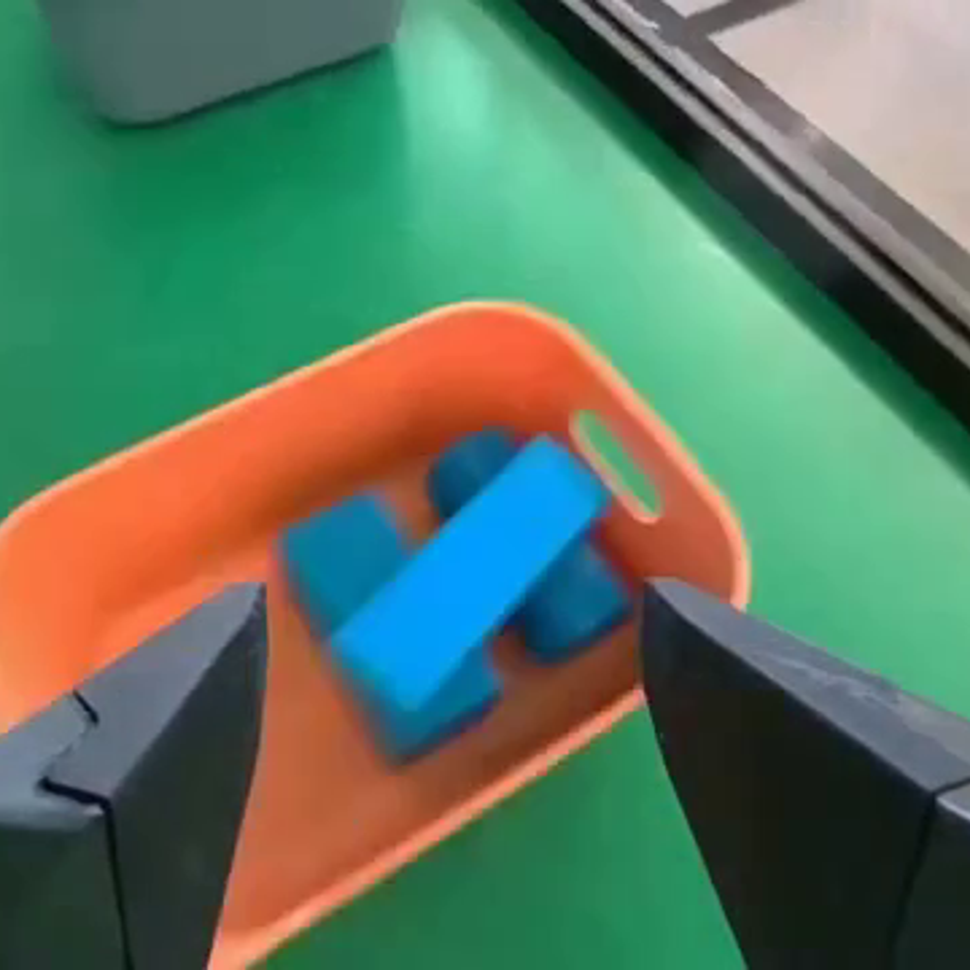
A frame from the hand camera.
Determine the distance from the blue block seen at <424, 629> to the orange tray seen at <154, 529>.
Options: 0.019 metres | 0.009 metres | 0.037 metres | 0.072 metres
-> 0.072 metres
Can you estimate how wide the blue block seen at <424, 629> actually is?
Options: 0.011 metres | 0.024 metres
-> 0.024 metres
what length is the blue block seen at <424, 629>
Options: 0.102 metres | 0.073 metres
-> 0.073 metres
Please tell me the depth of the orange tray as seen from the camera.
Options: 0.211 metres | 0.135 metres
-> 0.211 metres
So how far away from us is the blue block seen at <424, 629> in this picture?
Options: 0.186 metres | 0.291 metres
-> 0.186 metres
